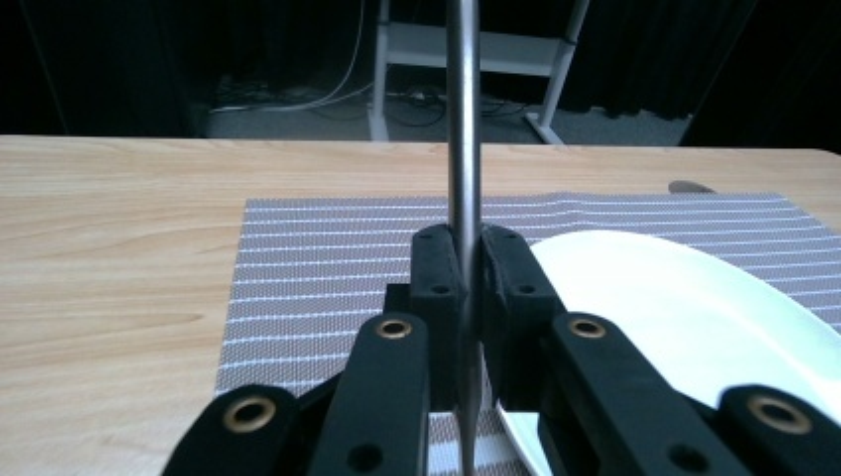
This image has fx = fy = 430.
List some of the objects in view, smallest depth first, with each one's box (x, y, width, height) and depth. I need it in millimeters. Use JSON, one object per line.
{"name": "gray striped placemat", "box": [216, 192, 625, 282], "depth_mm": 241}
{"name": "white plate", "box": [500, 230, 341, 244], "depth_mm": 245}
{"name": "black curtain", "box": [4, 0, 220, 137], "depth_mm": 1088}
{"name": "black curtain", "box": [682, 0, 159, 153], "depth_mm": 1116}
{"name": "white metal stand", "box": [369, 0, 220, 145], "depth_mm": 1550}
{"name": "black curtain", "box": [226, 0, 153, 91], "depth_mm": 1698}
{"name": "black curtain", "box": [393, 0, 363, 117], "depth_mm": 2020}

